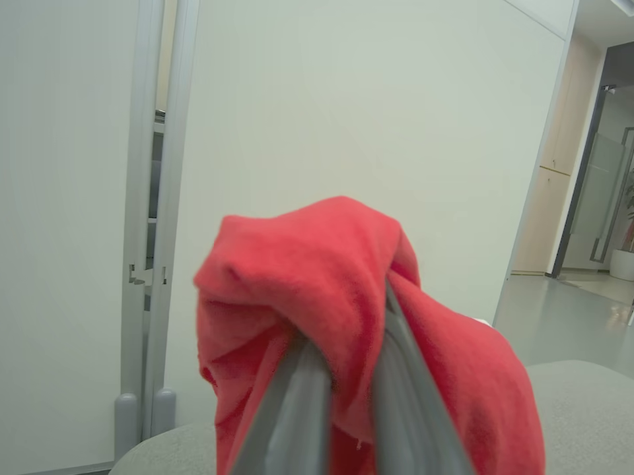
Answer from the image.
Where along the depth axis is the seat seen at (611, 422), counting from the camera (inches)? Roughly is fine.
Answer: ~21 inches
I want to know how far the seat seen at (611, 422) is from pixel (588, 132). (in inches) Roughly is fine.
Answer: ~164 inches
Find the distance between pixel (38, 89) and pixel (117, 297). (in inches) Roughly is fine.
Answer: ~14 inches
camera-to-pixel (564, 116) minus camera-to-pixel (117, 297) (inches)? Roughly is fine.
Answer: ~105 inches
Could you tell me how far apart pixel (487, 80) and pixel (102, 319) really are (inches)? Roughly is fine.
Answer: ~40 inches
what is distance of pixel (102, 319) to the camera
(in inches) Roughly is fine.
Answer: ~24 inches
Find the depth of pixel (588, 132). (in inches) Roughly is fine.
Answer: ~135 inches
